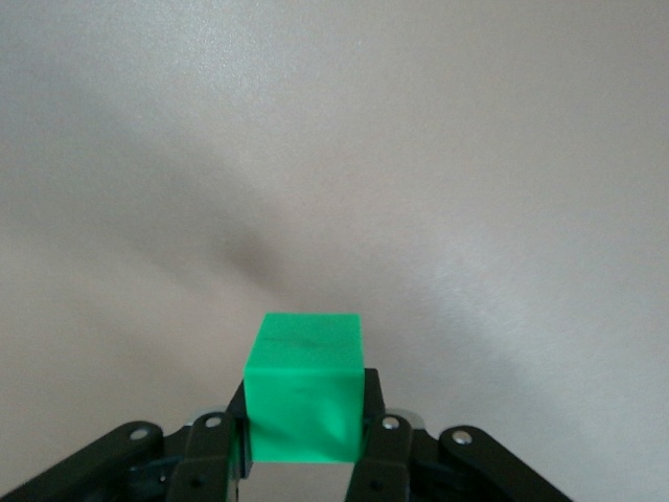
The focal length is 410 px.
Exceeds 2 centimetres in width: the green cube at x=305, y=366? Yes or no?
Yes
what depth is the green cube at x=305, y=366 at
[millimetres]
113 millimetres
